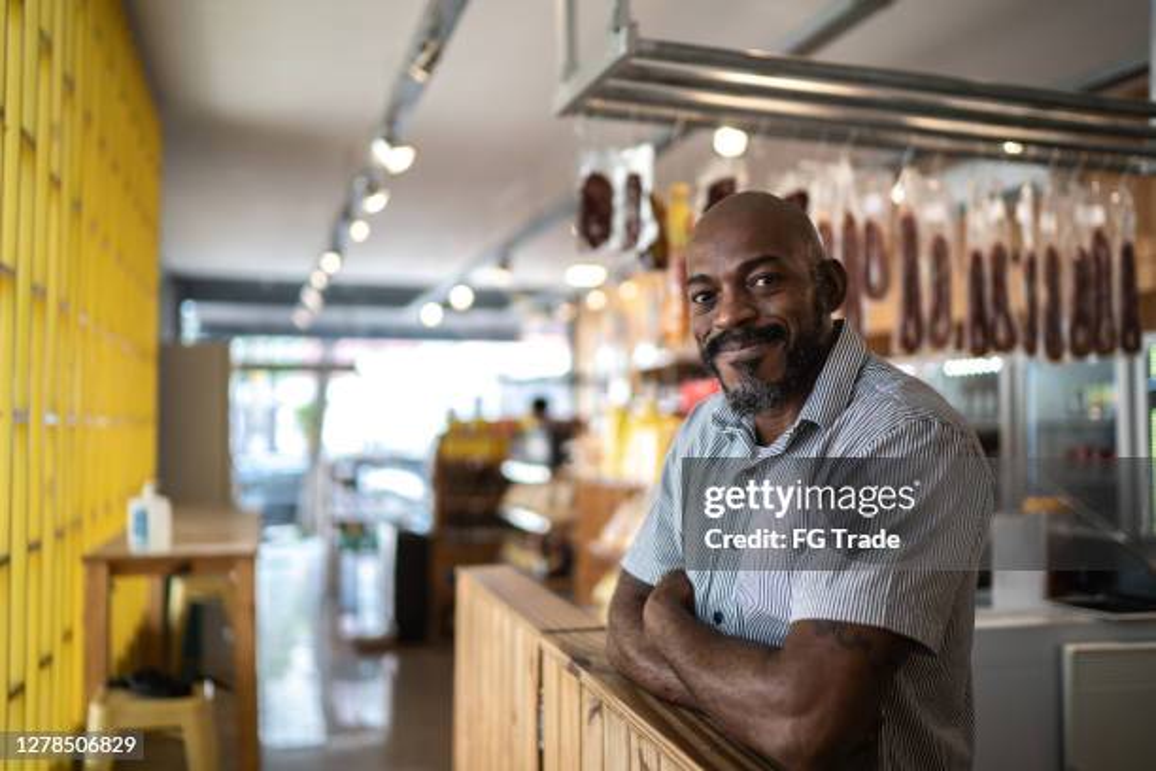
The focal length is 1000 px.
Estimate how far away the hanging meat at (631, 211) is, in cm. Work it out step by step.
Endpoints: (634, 172), (632, 249)
Real size ≈ 25.3 cm
Size in the image = √((634 − 632)² + (249 − 172)²) = 77 px
Depth = focal length × real size / size in the image = 1000 × 25.3 / 77 = 328.6 cm
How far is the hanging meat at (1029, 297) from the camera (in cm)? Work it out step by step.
Endpoints: (1031, 250), (1030, 355)
Real size ≈ 39.6 cm
Size in the image = √((1031 − 1030)² + (355 − 250)²) = 105 px
Depth = focal length × real size / size in the image = 1000 × 39.6 / 105 = 377.1 cm
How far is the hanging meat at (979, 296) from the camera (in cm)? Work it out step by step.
Endpoints: (979, 250), (979, 355)
Real size ≈ 39.3 cm
Size in the image = 355 − 250 = 105 px
Depth = focal length × real size / size in the image = 1000 × 39.3 / 105 = 374.3 cm
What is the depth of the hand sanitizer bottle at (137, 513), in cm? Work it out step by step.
Endpoints: (143, 485), (142, 552)
Real size ≈ 25.6 cm
Size in the image = √((143 − 142)² + (552 − 485)²) = 67 px
Depth = focal length × real size / size in the image = 1000 × 25.6 / 67 = 382.1 cm
